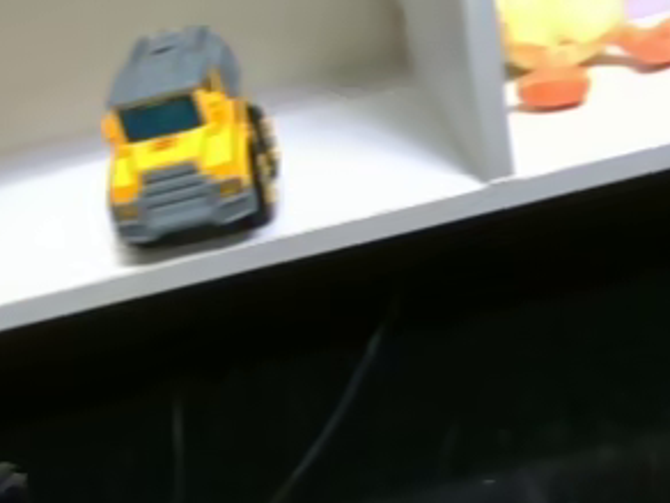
How far does the spot at (228,334) lie from the point of view of this shot? A rough figure will do. Write numbers in words.
Answer:
four hundred twenty millimetres
How far does the spot at (79,338) lie from the point of view of this shot? A rough figure will do. Write numbers in words.
Answer:
four hundred fifty-four millimetres
How far does the spot at (56,460) lie from the point of view of this shot? A rough figure will do. Write numbers in words.
Answer:
three hundred fifty-six millimetres
How far does the spot at (625,451) lie from the point of view of this shot? A rough figure will do. Write numbers in words.
Answer:
two hundred eighty-eight millimetres
How far does the spot at (138,260) lie from the point of view of this shot? A rough figure will do. Write numbers in words.
Answer:
three hundred thirteen millimetres
How far does the spot at (333,97) lie from the point of view of this shot? A rough figure will do. Write numbers in words.
Answer:
four hundred twenty-nine millimetres
